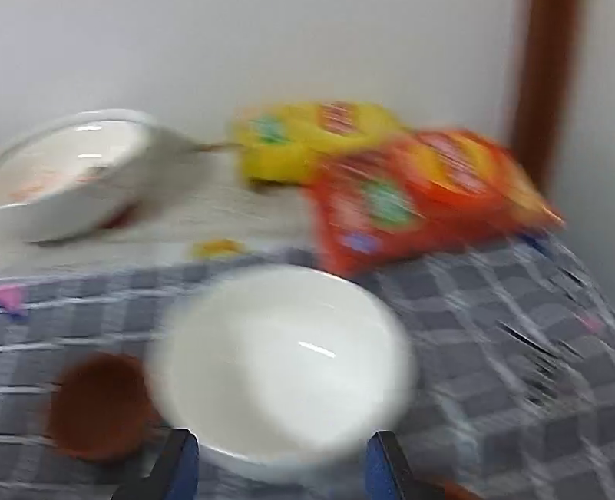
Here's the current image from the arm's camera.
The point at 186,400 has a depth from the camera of 217mm.
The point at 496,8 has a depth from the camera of 491mm.
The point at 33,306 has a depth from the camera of 330mm.
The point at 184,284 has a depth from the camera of 343mm.
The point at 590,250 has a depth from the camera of 496mm.
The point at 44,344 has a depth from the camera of 303mm.
